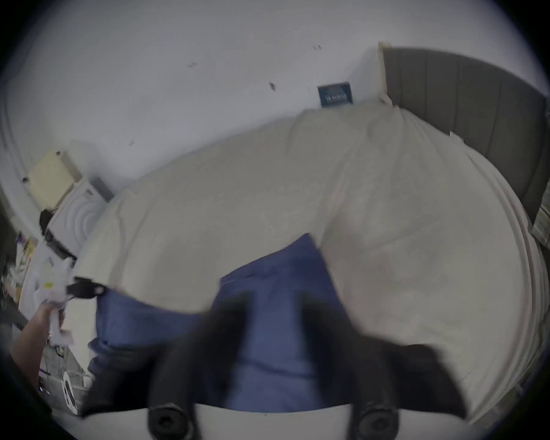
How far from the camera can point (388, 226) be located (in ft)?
0.80

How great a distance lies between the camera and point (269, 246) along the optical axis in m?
0.30

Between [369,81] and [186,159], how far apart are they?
106.0 centimetres

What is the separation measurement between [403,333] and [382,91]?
1.03m

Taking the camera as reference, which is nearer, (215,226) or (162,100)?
(215,226)

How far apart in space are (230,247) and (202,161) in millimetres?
516

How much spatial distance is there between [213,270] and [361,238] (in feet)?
0.87

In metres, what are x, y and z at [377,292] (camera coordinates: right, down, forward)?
(0.137, 0.098, 0.194)

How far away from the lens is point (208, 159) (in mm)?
669

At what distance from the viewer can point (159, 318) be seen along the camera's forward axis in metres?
0.25

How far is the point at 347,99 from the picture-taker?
721 millimetres

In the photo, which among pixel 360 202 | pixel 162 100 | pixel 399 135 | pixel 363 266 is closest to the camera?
pixel 363 266

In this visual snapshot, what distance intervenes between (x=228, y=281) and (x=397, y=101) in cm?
93.9

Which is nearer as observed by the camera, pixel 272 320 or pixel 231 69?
pixel 272 320

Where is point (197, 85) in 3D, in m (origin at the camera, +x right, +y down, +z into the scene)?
(-0.400, -0.692, 0.652)

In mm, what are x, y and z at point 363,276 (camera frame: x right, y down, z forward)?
(123, 79, 215)

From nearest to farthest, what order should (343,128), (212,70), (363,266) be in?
1. (363,266)
2. (343,128)
3. (212,70)

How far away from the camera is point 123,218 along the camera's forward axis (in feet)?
2.02

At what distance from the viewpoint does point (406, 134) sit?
0.37 m

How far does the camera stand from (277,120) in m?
0.75

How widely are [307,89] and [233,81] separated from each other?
37.4cm

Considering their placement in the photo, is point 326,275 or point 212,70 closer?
point 326,275

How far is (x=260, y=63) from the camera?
1.966ft
